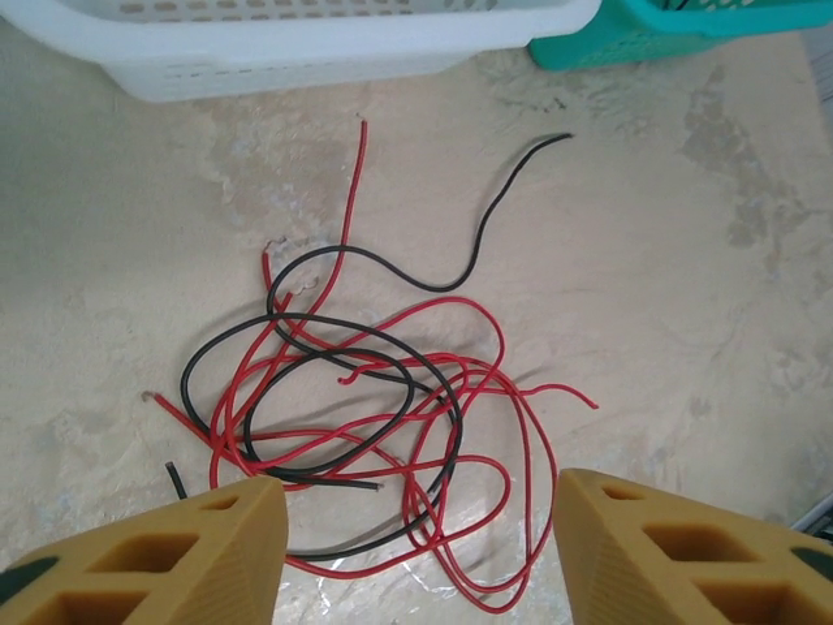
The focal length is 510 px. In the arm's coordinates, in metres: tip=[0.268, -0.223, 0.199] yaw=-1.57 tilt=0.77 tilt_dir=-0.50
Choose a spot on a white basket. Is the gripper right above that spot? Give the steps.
White basket: at (169, 51)
Going straight down, the gripper lands at: (262, 442)
Gap right in the image ≈ -0.054 m
Gap up in the image ≈ 0.130 m
Image right, in the arm's axes = (cos(yaw), sin(yaw)) = (cos(-1.57), sin(-1.57)) = (0.001, -1.000)
Image up, in the arm's axes = (-sin(yaw), cos(yaw)) = (1.000, 0.001)
Move = gap right × image right + gap up × image up = -0.054 × (0.001, -1.000) + 0.130 × (1.000, 0.001) = (0.130, 0.054) m
Target = tip + move = (0.268, -0.223) + (0.130, 0.054) = (0.398, -0.169) m
Distance to move = √(0.130² + 0.054²) = 0.141 m
Lined up (within 0.02 m)? 0.141 ≥ 0.02, so no
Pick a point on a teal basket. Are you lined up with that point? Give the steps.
Teal basket: at (629, 31)
Going straight down, the gripper lands at: (262, 442)
Gap right in the image ≈ 0.169 m
Gap up in the image ≈ 0.224 m
Image right, in the arm's axes = (cos(yaw), sin(yaw)) = (cos(-1.57), sin(-1.57)) = (0.001, -1.000)
Image up, in the arm's axes = (-sin(yaw), cos(yaw)) = (1.000, 0.001)
Move = gap right × image right + gap up × image up = 0.169 × (0.001, -1.000) + 0.224 × (1.000, 0.001) = (0.224, -0.169) m
Target = tip + move = (0.268, -0.223) + (0.224, -0.169) = (0.492, -0.392) m
Distance to move = √(0.224² + (-0.169)²) = 0.281 m
Lined up (within 0.02 m)? 0.281 ≥ 0.02, so no
